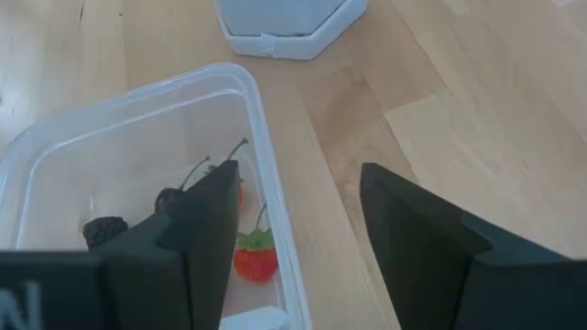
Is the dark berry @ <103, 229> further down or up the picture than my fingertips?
Down

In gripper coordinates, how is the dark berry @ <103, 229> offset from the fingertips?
Left: 11.5 centimetres / down: 8.8 centimetres / forward: 10.2 centimetres

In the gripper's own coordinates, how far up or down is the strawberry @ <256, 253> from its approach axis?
Down: 8.1 centimetres

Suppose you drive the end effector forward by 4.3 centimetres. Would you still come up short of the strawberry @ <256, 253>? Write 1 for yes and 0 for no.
1

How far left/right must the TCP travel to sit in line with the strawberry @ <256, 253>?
Left: 1.6 centimetres

